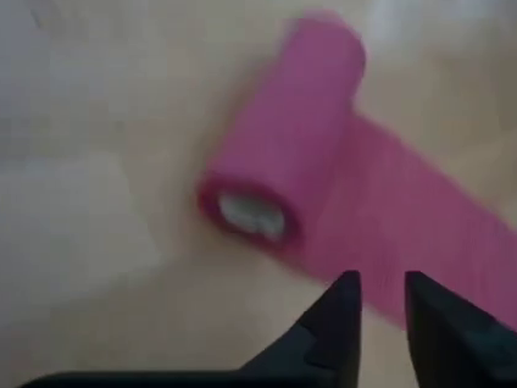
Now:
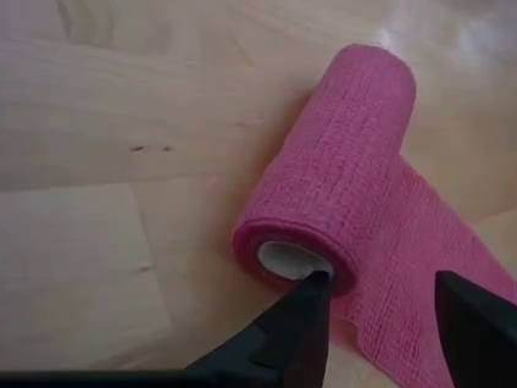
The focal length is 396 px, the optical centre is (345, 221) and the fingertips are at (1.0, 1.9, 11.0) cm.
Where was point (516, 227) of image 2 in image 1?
[491, 161]
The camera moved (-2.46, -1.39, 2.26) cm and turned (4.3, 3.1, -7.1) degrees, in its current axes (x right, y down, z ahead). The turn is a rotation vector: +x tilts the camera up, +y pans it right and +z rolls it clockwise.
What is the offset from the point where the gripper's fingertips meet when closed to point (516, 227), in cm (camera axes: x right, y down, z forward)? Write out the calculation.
Same point in image 1: (491, 161)
Lens distortion: small
Corrected for the turn = (491, 161) rotated by (-4.3, -3.1, 7.1) degrees = (471, 209)
Shift in x = 471 − 516 = -45 px
Pixels from centre = 471 − 345 = 126 px
Depth = (focal length × move right − pixels from centre × move ahead) / shift = (396 × (-2.46) − 126 × 2.26) / (-45) = (-974.16 − 284.76) / (-45) = -1258.92 / (-45) = 28.0 cm
Right of the camera = (x − centre x) × depth / focal length = (516 − 345) × 28.0 / 396 = 12.1 cm
Down from the camera = (y − centre y) × depth / focal length = (227 − 221) × 28.0 / 396 = 0.4 cm
From the fingertips = (right, down, depth) − fingertips = (12.1, 0.4, 28.0) − (1.0, 1.9, 11.0) = (11.1, -1.5, 17.0) cm
Would closing now pinch that exact spot? no
